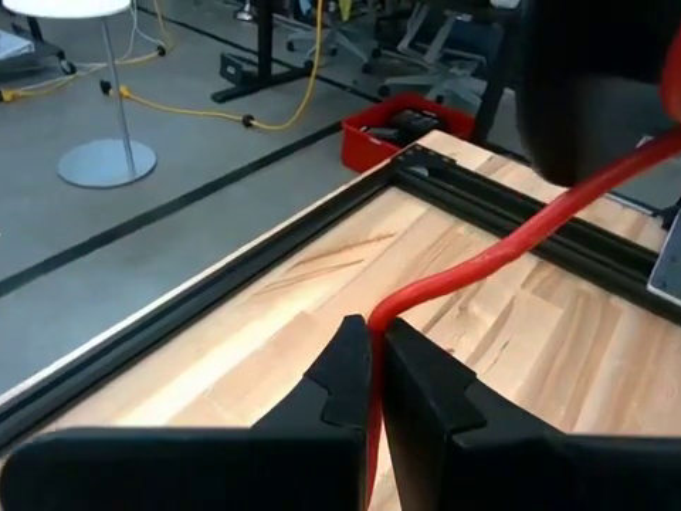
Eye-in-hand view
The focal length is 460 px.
[request] Checking: how far is the spot at 623,389 from the spot at 298,196? (in feet) Return JSON.
[reply] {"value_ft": 5.3}
[request] What's the distance to the spot at 200,29 from the camera position? (in feet) Return JSON.
[reply] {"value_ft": 11.3}
[request] What distance separates the spot at 623,389 from the camera? (in feet) Return JSON.
[reply] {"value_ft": 1.2}
[request] Please tell me the depth of the spot at 541,246 as seen from the camera. (in feet) Return JSON.
[reply] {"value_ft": 1.6}
